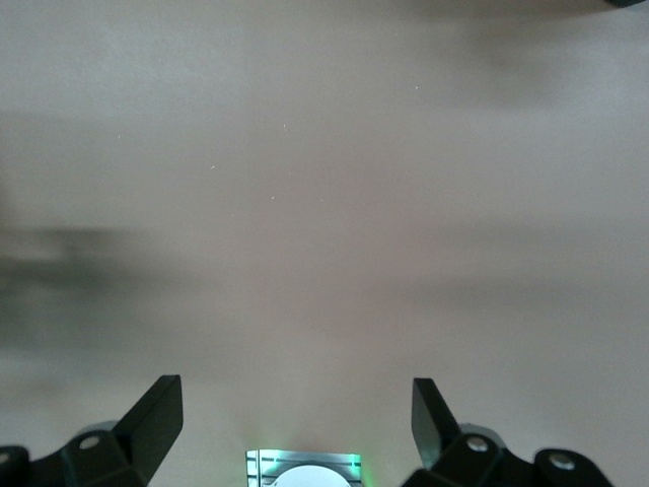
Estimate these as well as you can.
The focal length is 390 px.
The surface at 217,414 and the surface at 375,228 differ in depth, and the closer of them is the surface at 375,228.
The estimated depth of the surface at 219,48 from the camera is 48.6 cm.
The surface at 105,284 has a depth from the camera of 58.8 cm.
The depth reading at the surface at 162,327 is 60.6 cm.
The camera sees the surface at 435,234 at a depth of 54.6 cm.
